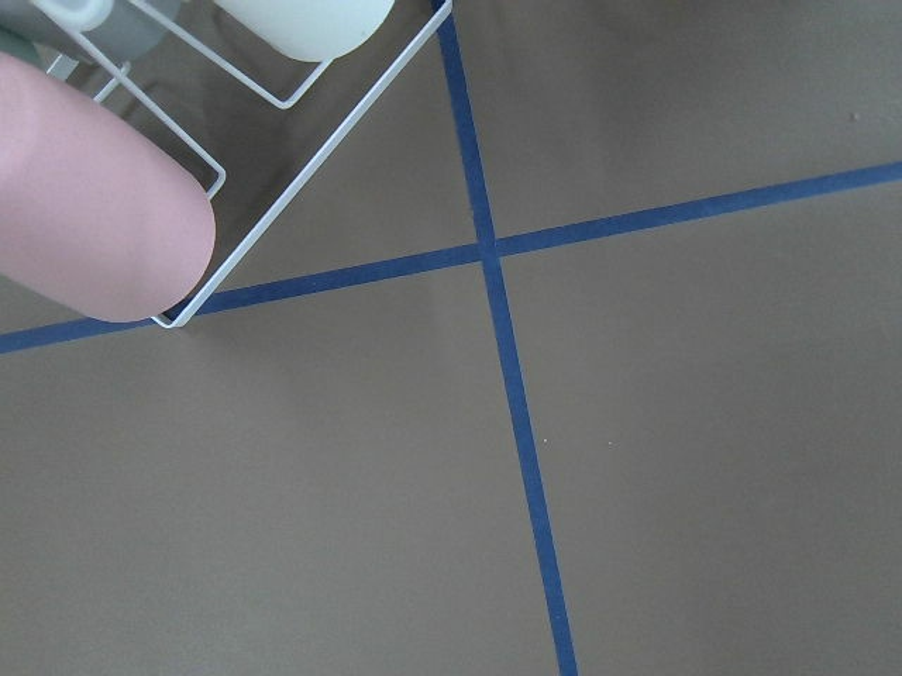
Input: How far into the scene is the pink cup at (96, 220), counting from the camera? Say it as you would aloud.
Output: twenty-three centimetres
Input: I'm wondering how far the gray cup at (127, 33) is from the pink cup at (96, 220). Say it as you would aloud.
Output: eight centimetres
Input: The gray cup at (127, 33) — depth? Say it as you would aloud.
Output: twenty-five centimetres
